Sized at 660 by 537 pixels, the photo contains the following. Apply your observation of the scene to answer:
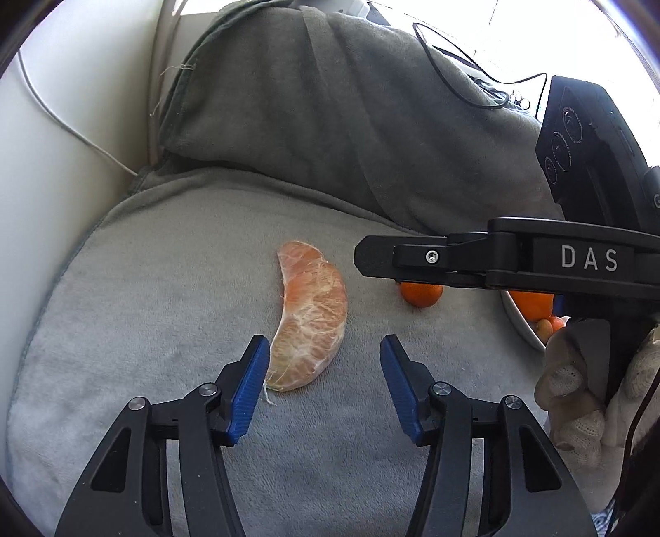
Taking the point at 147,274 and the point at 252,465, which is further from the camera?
the point at 147,274

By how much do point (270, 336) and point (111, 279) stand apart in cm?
12.2

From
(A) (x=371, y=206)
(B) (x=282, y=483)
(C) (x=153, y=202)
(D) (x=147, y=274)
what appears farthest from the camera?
(A) (x=371, y=206)

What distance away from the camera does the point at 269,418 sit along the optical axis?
4.42 inches

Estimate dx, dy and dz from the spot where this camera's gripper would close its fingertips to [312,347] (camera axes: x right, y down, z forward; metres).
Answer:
(-0.007, 0.004, 0.000)

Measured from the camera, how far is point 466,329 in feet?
0.640

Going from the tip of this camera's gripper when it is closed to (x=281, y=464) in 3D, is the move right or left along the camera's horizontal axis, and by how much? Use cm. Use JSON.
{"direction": "left", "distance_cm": 2.1}

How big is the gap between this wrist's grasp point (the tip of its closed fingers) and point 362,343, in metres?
0.041

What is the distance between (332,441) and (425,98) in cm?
25.1

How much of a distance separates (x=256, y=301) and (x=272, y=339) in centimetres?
2.9

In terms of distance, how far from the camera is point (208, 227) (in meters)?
0.189

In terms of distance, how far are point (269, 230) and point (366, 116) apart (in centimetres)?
13.1

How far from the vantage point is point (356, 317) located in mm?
174

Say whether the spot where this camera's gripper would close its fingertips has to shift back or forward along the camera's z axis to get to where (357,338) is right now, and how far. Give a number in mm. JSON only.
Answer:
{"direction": "forward", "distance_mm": 32}

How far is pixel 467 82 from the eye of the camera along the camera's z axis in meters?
0.138

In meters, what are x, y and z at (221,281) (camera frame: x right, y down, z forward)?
(-0.069, 0.005, 0.160)

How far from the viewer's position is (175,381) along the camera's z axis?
10.8cm

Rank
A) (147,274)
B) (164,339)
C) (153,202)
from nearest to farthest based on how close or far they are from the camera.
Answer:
(164,339), (147,274), (153,202)

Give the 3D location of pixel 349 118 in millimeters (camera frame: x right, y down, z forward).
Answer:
(21, -135, 190)

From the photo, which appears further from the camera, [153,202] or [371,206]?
[371,206]

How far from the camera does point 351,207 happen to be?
264 millimetres

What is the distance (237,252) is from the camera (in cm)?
18.1

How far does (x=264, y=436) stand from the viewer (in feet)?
0.342

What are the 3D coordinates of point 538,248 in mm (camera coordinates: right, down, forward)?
(54, -7, 47)

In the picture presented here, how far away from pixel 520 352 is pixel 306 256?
9.17 inches

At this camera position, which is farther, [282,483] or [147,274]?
[147,274]

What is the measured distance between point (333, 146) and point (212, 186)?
0.124 m
